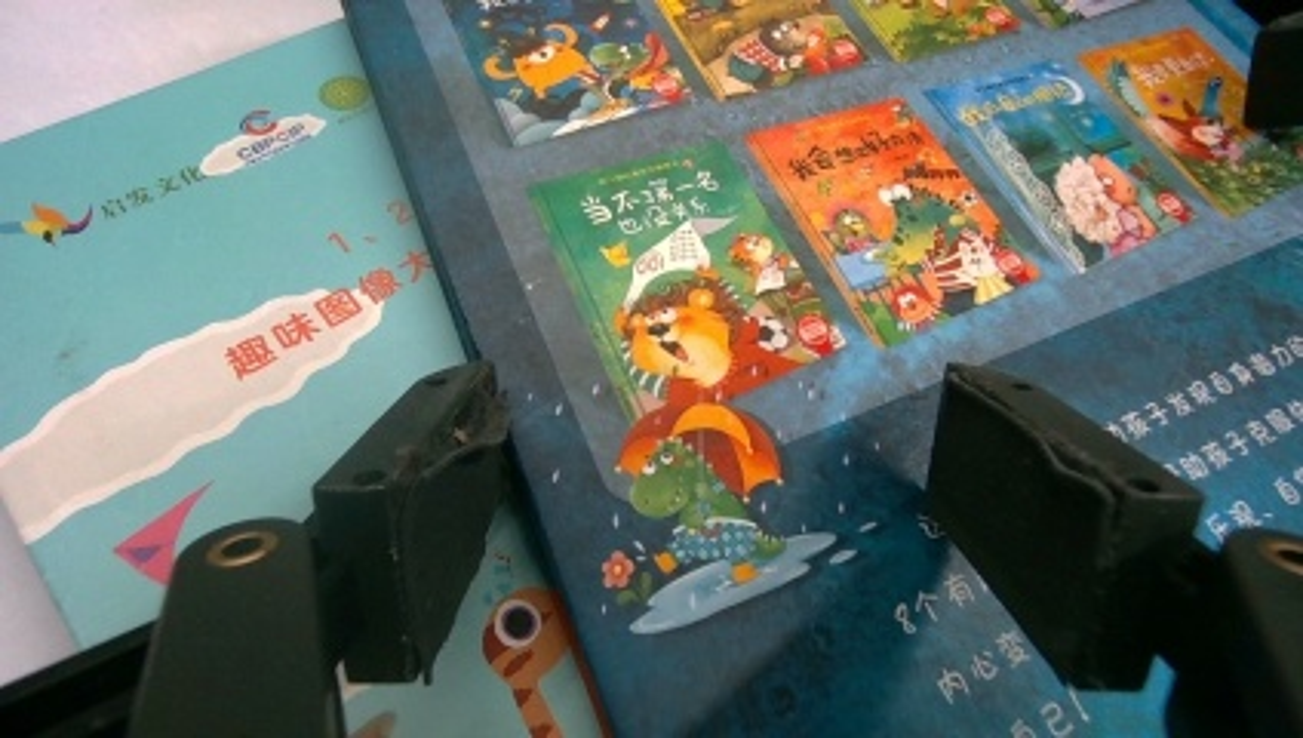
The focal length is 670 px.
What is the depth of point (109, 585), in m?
0.092
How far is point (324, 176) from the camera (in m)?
0.127
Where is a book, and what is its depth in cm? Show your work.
Position in the image: (1092, 195)
Opposite edges: (992, 73), (1138, 248)
Span in the image = sqrt((1138 - 992)^2 + (248 - 73)^2) = 228 px
Actual span: about 5.2 cm
Depth = focal length * actual span / span in the image = 670 * 5.2 / 228 = 15.3 cm
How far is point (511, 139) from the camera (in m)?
0.131
